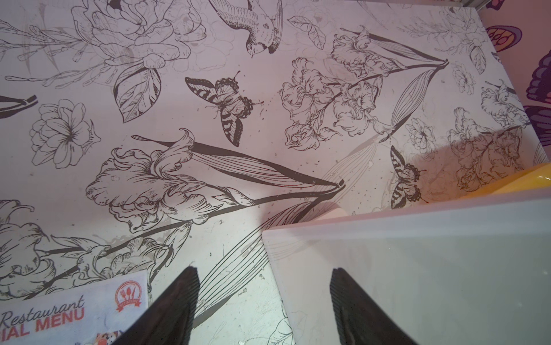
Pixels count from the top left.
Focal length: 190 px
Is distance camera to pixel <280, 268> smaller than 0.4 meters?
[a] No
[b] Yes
[b]
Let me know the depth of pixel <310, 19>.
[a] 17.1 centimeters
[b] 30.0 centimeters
[b]
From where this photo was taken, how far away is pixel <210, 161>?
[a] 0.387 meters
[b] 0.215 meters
[b]
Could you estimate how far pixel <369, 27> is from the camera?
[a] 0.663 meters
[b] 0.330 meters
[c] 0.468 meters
[b]
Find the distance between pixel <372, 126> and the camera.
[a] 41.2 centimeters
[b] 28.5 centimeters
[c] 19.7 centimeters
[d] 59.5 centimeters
[b]
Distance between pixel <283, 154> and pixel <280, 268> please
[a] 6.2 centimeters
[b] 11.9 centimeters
[b]
